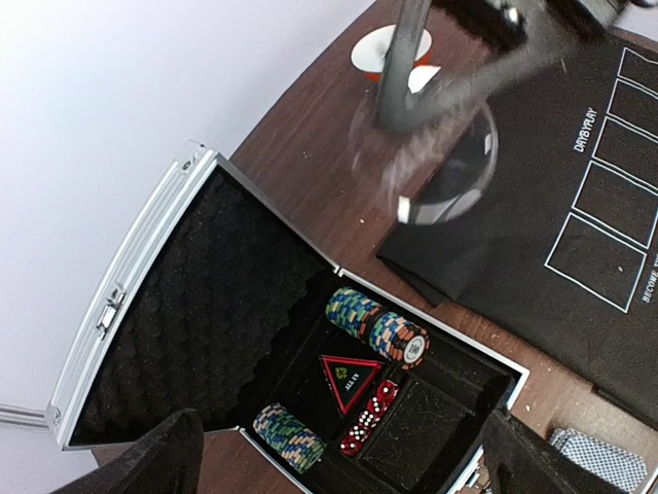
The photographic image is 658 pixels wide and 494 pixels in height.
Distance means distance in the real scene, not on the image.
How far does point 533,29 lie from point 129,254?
0.671ft

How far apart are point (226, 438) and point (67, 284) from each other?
0.348m

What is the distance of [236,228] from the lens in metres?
0.220

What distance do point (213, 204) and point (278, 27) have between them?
0.464 metres

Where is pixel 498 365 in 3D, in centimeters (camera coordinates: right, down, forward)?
(13.5, 9.2, 26.2)

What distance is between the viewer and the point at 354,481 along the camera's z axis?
10.86 inches

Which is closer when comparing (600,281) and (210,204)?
(210,204)

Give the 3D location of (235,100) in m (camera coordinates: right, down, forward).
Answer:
(-0.168, -0.255, 0.511)

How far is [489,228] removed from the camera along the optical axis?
1.069 feet

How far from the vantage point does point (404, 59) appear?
10.4cm

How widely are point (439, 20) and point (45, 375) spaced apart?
94.1cm

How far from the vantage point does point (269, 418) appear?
1.003 feet

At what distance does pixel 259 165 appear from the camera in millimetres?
507

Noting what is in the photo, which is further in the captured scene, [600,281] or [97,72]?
[97,72]

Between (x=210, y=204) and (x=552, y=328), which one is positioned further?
(x=552, y=328)

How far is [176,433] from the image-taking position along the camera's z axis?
7.9 cm

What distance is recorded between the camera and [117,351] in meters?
0.177
